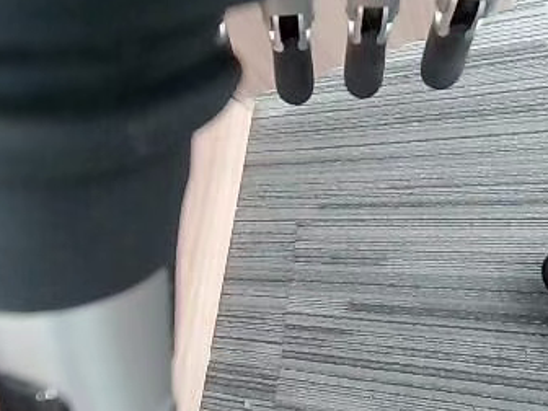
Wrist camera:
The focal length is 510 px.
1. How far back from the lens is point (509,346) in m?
0.504 m
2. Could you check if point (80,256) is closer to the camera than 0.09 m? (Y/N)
Y
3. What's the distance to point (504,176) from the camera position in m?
0.567 m
